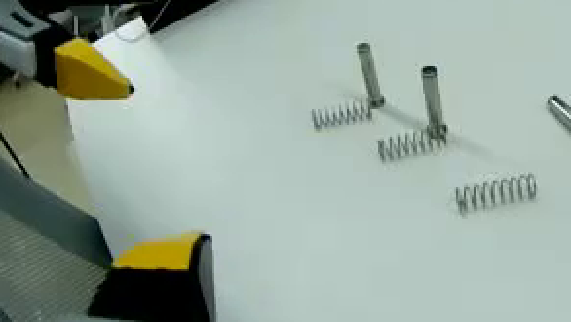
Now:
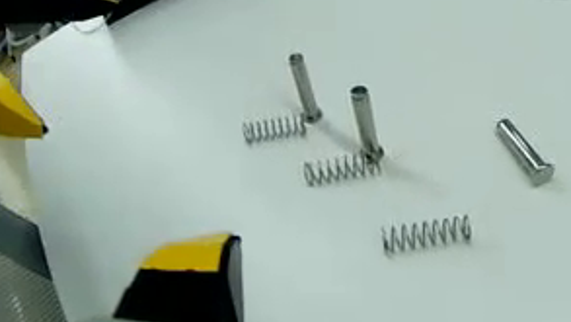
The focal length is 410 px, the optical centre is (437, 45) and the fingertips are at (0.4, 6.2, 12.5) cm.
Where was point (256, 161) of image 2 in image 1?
[325, 143]
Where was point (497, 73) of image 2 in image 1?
[541, 60]
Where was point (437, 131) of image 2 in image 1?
[494, 109]
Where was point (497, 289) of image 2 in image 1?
[562, 237]
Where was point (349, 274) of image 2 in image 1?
[426, 232]
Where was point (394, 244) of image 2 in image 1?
[468, 202]
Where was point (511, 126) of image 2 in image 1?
[560, 101]
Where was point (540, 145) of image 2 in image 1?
out of view
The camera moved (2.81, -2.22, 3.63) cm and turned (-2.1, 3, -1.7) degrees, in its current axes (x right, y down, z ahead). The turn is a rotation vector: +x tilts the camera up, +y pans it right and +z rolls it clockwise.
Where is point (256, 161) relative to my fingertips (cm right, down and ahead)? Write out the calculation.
Same point in image 1: (325, 143)
Lens distortion: too large to triangulate
Depth ≈ 27.9 cm
Right of the camera ≈ -13.7 cm
Down from the camera ≈ 8.7 cm
Offset = (right, down, depth) - fingertips = (-13.7, 8.7, 27.9) - (0.4, 6.2, 12.5) = (-14.1, 2.5, 15.4) cm
Would the fingertips close on that exact spot? no
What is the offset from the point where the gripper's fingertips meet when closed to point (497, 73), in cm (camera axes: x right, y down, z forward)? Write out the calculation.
Same point in image 1: (541, 60)
Lens distortion: small
With the camera's turn undone = (541, 60) rotated by (2.1, -3, 1.7) degrees = (518, 48)
Shift in y = 48 - 73 = -25 px
Pixels from centre = 48 - 45 = 3 px
Depth = (focal length × move down - pixels from centre × move ahead) / shift = (410 × (-2.22) - 3 × 3.63) / (-25) = (-910.2 - 10.89) / (-25) = -921.09 / (-25) = 36.8 cm
Right of the camera = (x - centre x) × depth / focal length = (497 - 437) × 36.8 / 410 = 5.4 cm
Down from the camera = (y - centre y) × depth / focal length = (73 - 45) × 36.8 / 410 = 2.5 cm
Offset = (right, down, depth) - fingertips = (5.4, 2.5, 36.8) - (0.4, 6.2, 12.5) = (5.0, -3.7, 24.3) cm
Would the fingertips close on that exact spot? no
